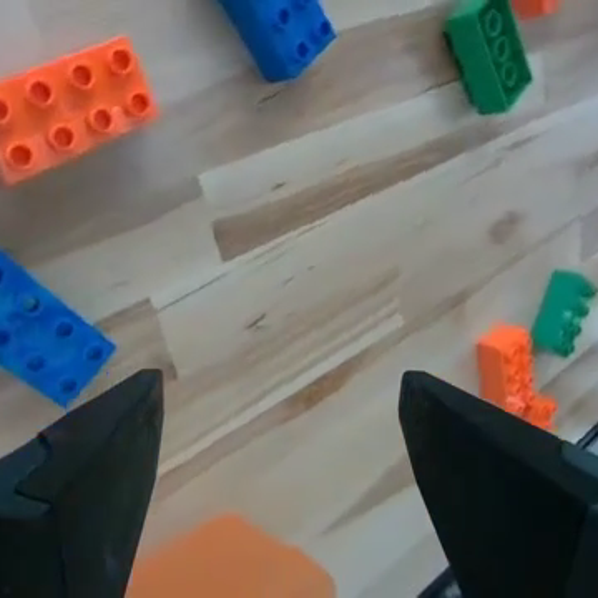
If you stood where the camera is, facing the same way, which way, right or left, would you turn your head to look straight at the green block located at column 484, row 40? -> right
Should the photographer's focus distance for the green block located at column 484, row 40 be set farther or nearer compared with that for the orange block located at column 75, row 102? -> farther
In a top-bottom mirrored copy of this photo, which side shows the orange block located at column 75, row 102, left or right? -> left
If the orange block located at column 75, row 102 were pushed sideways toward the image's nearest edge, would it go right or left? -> left
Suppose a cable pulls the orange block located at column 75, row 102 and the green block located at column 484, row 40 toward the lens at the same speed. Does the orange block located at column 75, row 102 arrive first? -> yes
